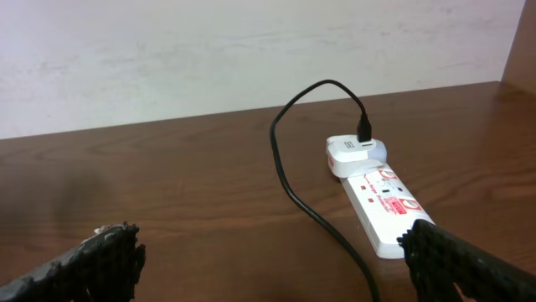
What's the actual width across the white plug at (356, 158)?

Around 50 millimeters

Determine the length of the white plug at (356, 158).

Around 71 millimeters

